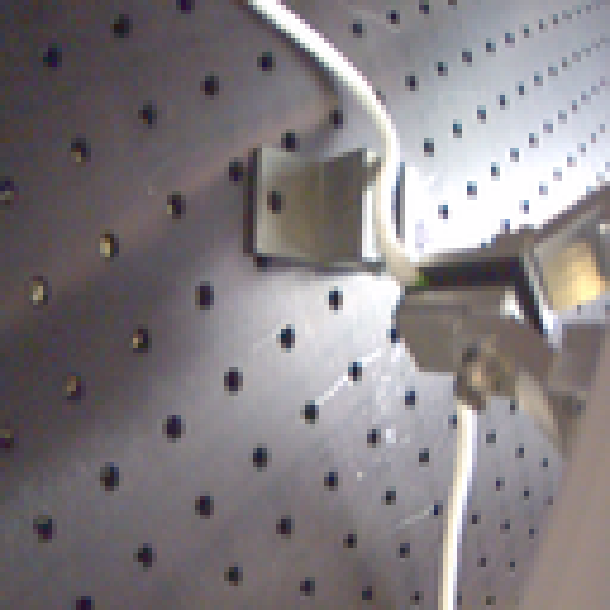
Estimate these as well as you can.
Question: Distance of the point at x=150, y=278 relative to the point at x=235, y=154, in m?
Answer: 0.046 m

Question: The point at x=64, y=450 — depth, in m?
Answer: 0.144 m

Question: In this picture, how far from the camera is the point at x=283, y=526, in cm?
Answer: 19.7 cm

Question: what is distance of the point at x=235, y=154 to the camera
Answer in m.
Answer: 0.175 m

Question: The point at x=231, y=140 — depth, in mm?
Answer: 174 mm

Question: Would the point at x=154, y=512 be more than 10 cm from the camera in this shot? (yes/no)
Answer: Yes

